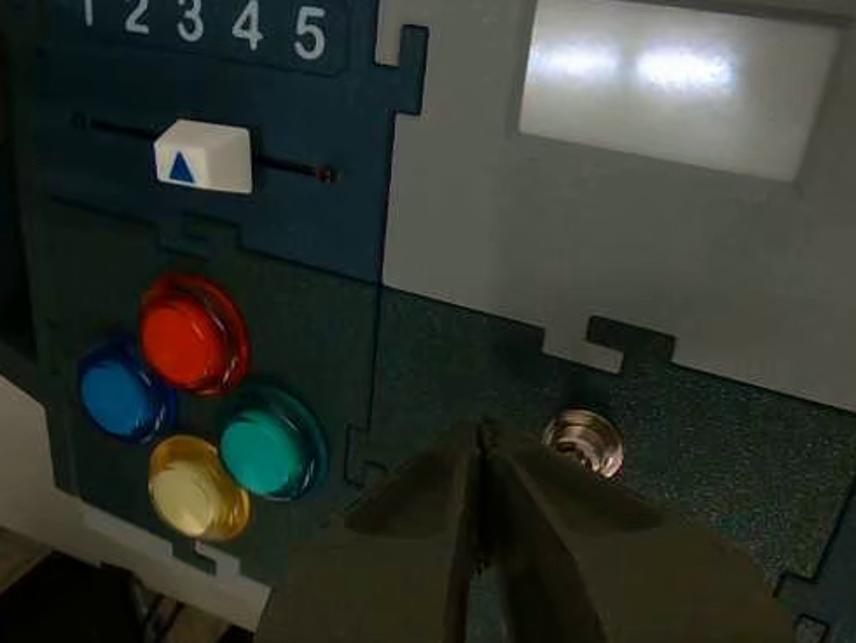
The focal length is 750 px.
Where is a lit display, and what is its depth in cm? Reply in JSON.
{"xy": [680, 82], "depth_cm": 12.9}
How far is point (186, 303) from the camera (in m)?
0.181
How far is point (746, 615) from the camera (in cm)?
7.1
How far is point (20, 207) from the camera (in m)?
0.204
